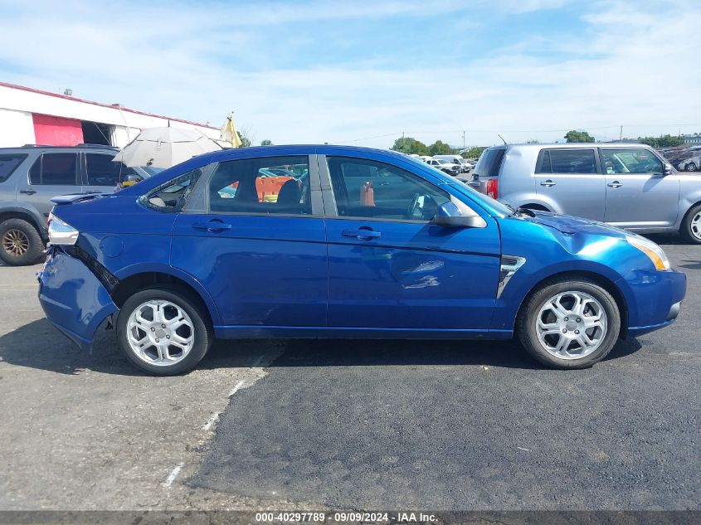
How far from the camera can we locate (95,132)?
27.9 m

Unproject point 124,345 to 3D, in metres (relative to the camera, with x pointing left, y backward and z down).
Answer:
(1.70, -4.54, 0.62)

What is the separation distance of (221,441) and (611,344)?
2904 mm

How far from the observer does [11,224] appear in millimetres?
9117

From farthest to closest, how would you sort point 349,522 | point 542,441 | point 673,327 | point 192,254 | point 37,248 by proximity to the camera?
1. point 37,248
2. point 673,327
3. point 192,254
4. point 542,441
5. point 349,522

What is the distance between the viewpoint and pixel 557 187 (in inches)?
366

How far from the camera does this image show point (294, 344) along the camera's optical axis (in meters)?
5.30

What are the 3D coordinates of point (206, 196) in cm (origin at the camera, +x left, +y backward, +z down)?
(109, -457, -50)

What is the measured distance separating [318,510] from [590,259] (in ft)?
8.84

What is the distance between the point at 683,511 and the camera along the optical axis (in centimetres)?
285

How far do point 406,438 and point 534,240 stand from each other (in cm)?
176

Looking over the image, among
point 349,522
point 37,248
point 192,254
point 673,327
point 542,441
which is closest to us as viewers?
point 349,522

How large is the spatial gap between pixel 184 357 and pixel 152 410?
605 millimetres

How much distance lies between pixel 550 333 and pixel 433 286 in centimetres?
97

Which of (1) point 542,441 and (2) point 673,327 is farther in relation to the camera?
(2) point 673,327

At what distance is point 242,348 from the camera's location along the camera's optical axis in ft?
17.2

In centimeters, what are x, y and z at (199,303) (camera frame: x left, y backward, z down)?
(114, -457, 31)

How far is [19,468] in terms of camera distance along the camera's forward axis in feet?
10.9

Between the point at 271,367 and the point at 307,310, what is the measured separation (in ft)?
2.04

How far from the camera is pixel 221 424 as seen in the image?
3801mm

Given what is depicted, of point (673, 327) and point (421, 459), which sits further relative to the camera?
point (673, 327)

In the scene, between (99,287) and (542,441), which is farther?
(99,287)

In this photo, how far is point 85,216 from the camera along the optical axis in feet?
15.0
